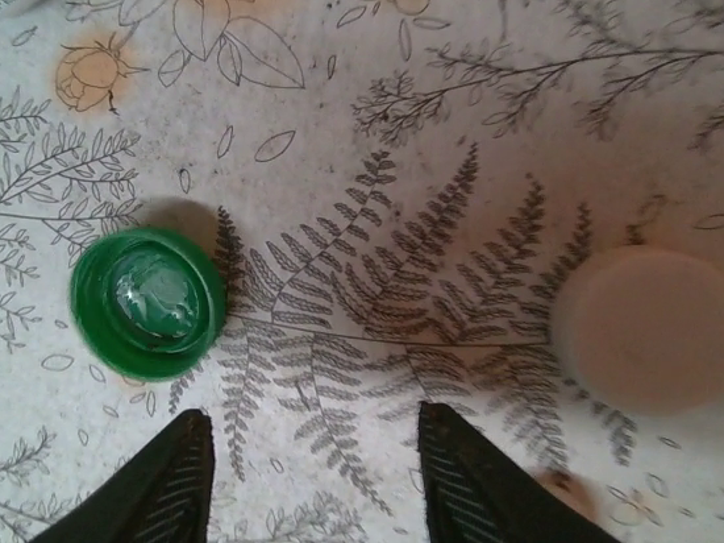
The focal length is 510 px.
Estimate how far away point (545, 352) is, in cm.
13.1
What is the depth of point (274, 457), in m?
0.146
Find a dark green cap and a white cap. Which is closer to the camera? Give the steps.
Dark green cap: pixel (149, 303), depth: about 14.3 cm
White cap: pixel (645, 328), depth: about 11.8 cm
Compare the depths: 11.8 < 14.3
Closer to the camera: white cap
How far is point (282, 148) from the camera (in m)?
0.134
